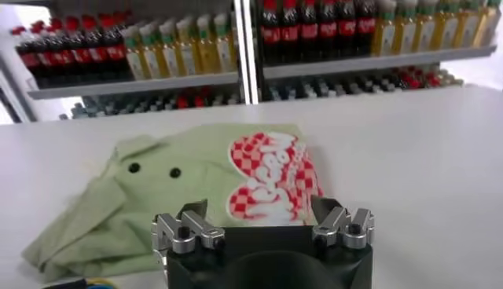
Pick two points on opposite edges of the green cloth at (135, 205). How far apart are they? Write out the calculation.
Real size ≈ 29.6 cm
Endpoints: (41, 234), (307, 155)
Size in pixels = √((307 − 41)² + (234 − 155)²) = 277 px
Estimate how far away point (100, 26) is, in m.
0.993
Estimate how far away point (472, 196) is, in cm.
26.9
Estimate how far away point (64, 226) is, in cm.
25.8
